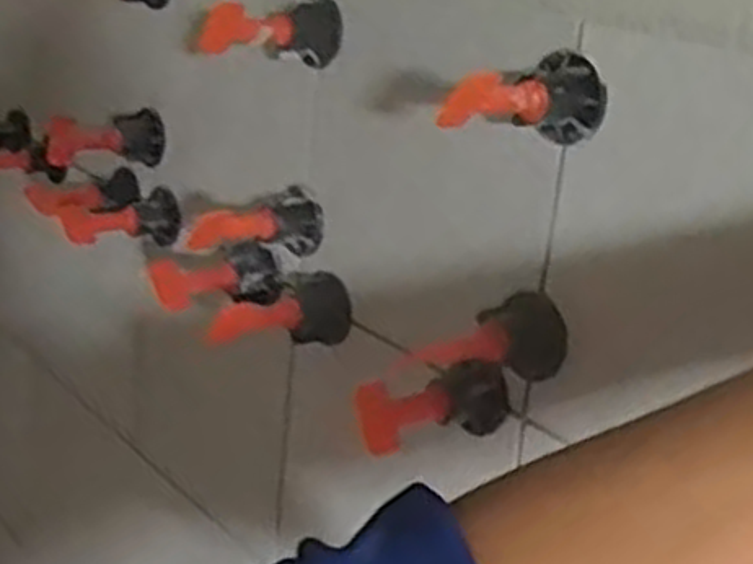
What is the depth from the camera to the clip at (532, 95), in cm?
38.2
